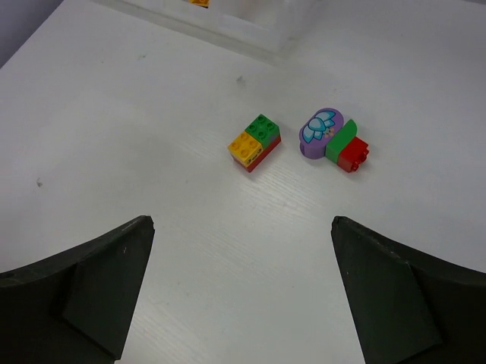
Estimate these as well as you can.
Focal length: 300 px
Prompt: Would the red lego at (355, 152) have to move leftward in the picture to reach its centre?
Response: yes

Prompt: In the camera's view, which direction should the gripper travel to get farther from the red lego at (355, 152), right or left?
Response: left

